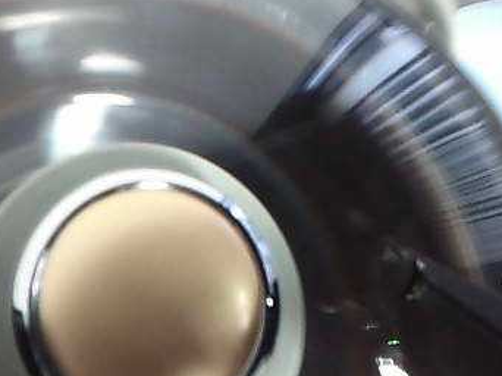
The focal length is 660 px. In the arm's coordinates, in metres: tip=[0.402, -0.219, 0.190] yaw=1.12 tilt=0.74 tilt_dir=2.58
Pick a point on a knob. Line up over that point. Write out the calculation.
Knob: at (147, 293)
Where the gripper would land: (164, 267)
Gap right in the image ≈ -0.004 m
Gap up in the image ≈ -0.008 m
Image right, in the arm's axes = (cos(yaw), sin(yaw)) = (cos(1.12), sin(1.12)) = (0.436, 0.900)
Image up, in the arm's axes = (-sin(yaw), cos(yaw)) = (-0.900, 0.436)
Move = gap right × image right + gap up × image up = -0.004 × (0.436, 0.900) + (-0.008) × (-0.900, 0.436) = (0.005, -0.007) m
Target = tip + move = (0.402, -0.219) + (0.005, -0.007) = (0.407, -0.226) m
Length of the move = √(0.005² + (-0.007)²) = 0.009 m
Lined up before the move (within 0.02 m)? 0.009 < 0.02, so yes
